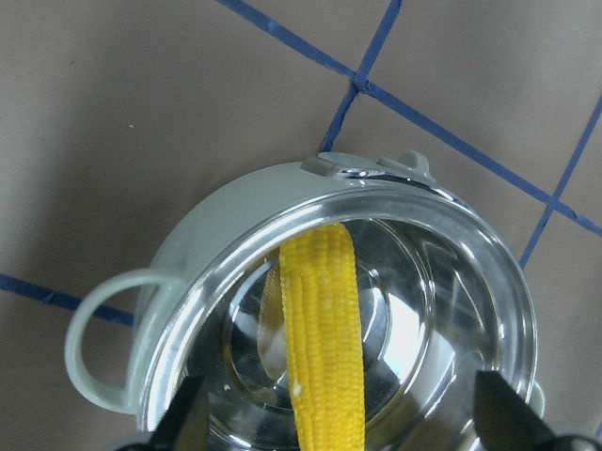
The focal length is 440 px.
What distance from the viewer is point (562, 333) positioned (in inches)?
18.69

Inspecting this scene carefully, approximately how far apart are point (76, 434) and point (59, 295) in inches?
4.39

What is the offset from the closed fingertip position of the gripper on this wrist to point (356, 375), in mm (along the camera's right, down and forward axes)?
(22, 38, 121)

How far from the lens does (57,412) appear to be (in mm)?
321

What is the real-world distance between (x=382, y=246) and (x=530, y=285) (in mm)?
214

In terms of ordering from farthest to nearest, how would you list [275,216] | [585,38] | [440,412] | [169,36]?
[585,38], [440,412], [169,36], [275,216]

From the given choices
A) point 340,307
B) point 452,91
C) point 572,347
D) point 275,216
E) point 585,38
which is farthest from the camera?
point 572,347

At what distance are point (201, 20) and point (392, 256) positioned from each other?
0.712 ft

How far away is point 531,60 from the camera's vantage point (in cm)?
39.2

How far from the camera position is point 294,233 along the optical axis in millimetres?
212

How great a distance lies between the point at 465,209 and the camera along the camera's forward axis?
0.798 ft

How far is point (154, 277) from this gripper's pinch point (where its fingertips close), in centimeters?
10.0

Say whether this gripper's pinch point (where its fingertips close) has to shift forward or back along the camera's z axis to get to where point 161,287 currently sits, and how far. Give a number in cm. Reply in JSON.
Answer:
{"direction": "forward", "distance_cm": 4.6}

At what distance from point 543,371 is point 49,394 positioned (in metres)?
0.477

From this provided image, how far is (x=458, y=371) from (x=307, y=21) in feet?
0.925

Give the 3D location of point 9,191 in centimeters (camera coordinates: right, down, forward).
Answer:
(-19.2, -2.4, 28.4)

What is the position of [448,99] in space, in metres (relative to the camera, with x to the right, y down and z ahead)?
(0.124, -0.110, 0.373)

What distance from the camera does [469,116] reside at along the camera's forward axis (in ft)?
1.257

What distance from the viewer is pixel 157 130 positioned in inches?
12.01

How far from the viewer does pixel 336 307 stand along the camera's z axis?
26.8 cm

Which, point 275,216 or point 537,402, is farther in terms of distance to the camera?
point 537,402

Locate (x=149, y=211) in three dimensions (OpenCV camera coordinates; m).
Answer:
(-0.111, -0.011, 0.314)

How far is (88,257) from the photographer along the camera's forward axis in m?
0.307

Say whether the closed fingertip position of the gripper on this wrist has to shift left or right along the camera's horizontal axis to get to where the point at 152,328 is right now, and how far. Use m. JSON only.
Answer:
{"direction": "left", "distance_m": 0.084}

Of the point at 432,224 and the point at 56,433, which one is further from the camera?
the point at 56,433

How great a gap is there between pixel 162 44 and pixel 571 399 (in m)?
0.557

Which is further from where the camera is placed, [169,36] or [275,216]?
[169,36]
